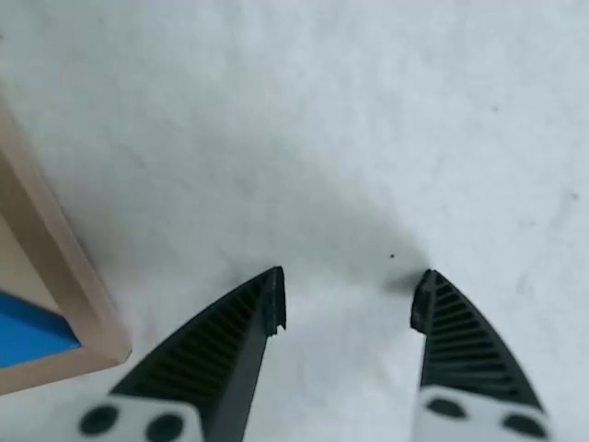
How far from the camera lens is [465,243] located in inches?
4.98

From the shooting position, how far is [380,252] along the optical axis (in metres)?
0.130

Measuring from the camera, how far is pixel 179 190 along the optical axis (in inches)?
4.87

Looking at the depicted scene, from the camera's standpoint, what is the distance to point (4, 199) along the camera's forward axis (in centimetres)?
11.4

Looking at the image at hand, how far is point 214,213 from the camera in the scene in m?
0.126

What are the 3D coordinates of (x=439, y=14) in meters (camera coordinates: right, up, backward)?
(0.033, 0.051, -0.103)

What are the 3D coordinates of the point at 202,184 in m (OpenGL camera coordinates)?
(-0.030, 0.011, -0.123)

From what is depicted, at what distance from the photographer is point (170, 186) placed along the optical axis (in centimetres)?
12.3

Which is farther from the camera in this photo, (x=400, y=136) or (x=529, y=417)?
(x=400, y=136)

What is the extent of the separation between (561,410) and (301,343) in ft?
0.330

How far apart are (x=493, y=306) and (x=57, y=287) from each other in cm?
13.8

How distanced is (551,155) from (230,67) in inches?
3.59

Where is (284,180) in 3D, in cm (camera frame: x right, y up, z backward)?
(-0.6, 1.2, -12.1)

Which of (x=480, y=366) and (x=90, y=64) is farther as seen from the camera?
(x=90, y=64)

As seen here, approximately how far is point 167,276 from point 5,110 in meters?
0.064

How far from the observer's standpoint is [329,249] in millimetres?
130

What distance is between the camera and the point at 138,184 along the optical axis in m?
0.123

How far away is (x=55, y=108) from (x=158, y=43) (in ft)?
0.114

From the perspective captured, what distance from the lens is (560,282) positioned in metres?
0.131

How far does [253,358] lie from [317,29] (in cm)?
8.5
